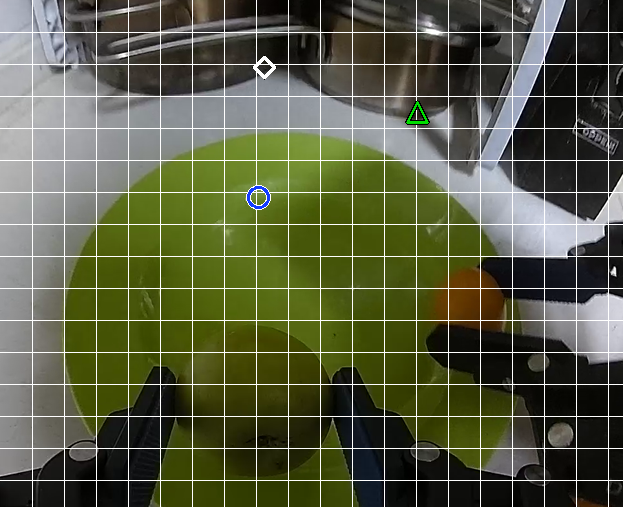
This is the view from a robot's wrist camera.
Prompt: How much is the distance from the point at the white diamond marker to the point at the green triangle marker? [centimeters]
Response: The Euclidean distance from the point at the white diamond marker to the point at the green triangle marker measures 13.7 cm.

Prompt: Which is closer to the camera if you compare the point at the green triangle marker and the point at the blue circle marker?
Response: Between the point at the green triangle marker and the point at the blue circle marker, the one that comes first in depth is the point at the blue circle marker.

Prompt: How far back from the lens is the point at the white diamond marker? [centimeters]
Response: Seen from the camera, the point at the white diamond marker lies at a depth of 32.3 cm.

